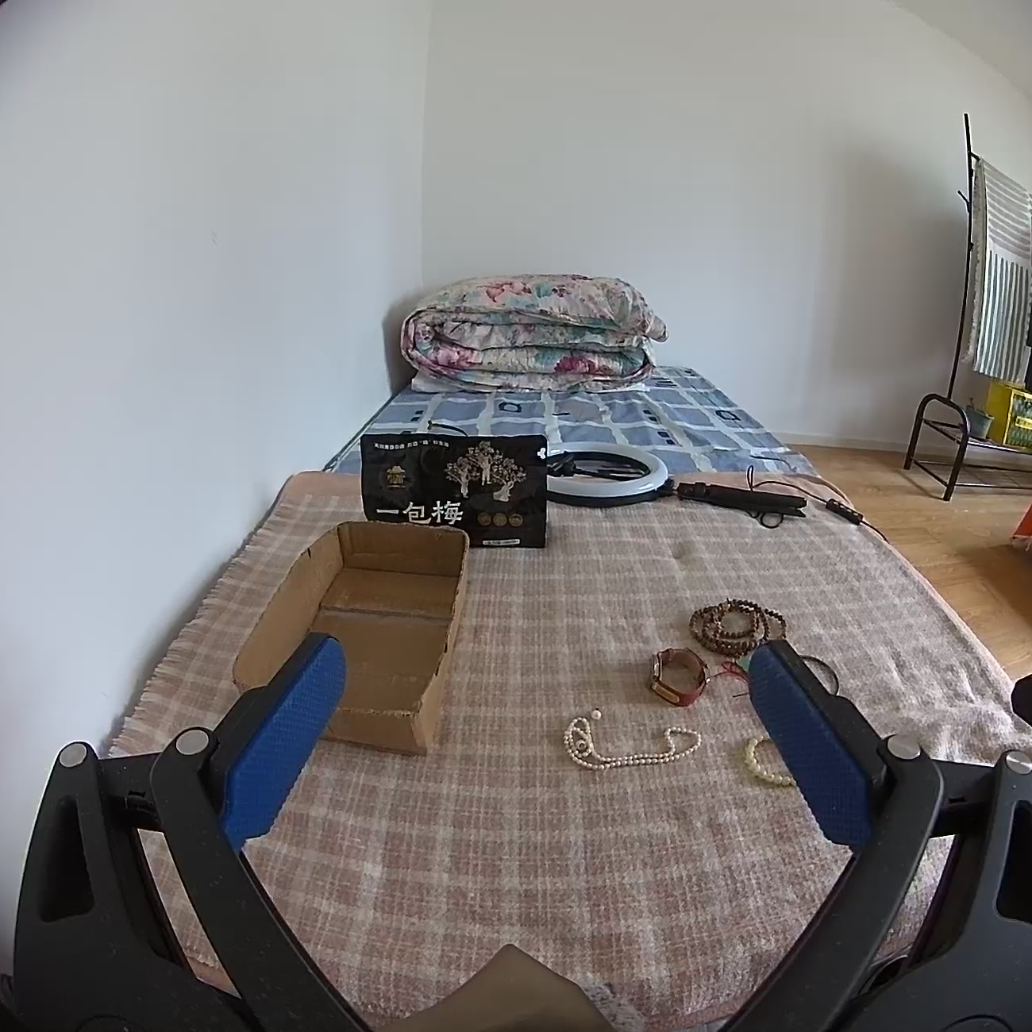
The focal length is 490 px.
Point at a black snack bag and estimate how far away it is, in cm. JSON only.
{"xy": [480, 485], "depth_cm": 60.2}
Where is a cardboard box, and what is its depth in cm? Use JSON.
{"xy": [374, 586], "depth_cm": 53.3}
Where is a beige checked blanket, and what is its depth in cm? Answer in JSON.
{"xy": [665, 887], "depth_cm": 24.7}
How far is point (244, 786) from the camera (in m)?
0.06
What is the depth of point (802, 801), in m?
0.29
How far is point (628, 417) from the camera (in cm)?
118.2
